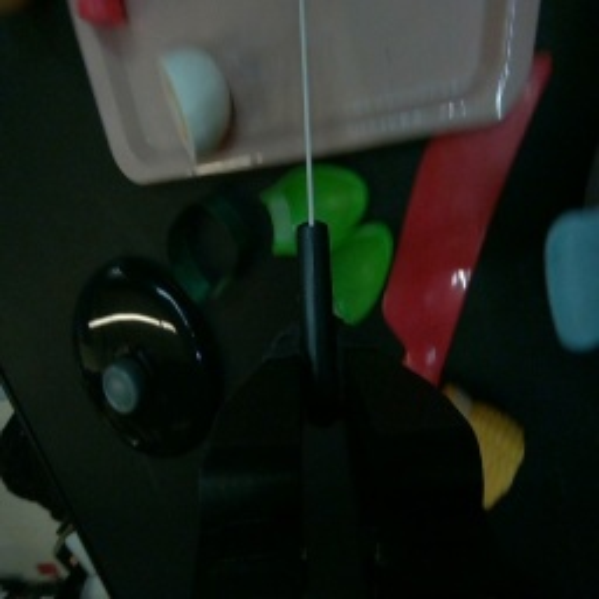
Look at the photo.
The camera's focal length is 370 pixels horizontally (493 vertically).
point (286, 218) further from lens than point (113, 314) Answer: no
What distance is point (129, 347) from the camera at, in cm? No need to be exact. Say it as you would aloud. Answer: twenty-five centimetres
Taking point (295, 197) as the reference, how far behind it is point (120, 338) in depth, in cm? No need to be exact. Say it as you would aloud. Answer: five centimetres
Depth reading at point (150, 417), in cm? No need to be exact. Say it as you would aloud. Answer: twenty-six centimetres
